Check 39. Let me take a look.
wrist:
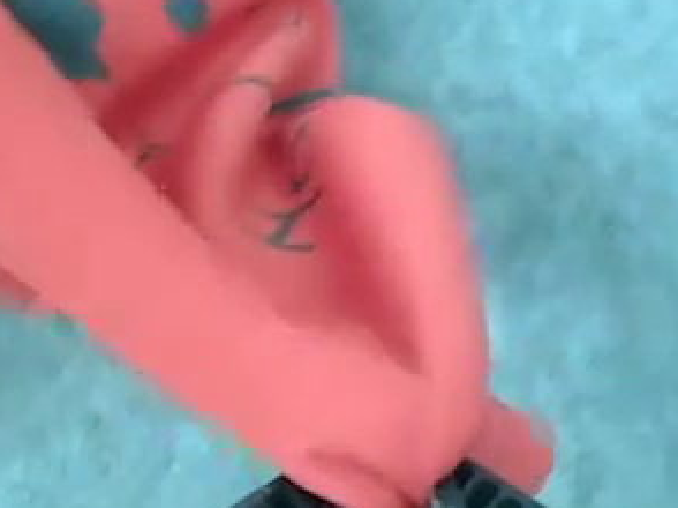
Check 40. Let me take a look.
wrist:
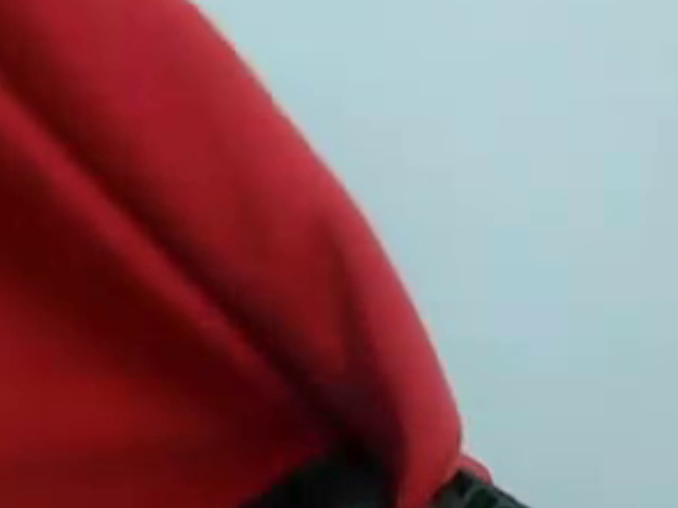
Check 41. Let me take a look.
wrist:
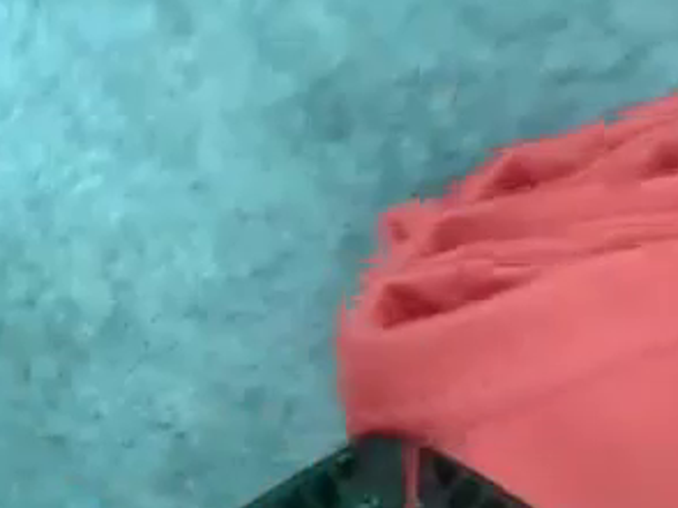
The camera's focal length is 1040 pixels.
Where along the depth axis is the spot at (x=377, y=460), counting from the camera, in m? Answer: 0.131m
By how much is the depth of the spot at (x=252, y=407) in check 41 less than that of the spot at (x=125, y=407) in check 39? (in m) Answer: 0.117m
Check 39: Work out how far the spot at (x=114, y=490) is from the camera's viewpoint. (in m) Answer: 0.288m
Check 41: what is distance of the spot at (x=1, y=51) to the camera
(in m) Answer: 0.151m
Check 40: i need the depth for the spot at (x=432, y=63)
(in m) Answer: 0.358m
